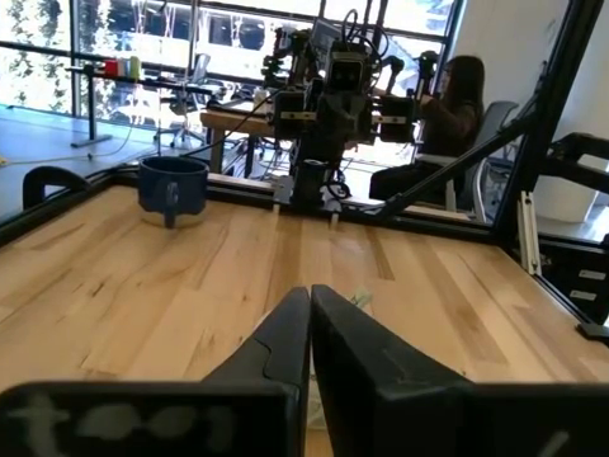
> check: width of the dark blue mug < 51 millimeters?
no
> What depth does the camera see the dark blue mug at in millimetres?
Estimated at 587 millimeters.
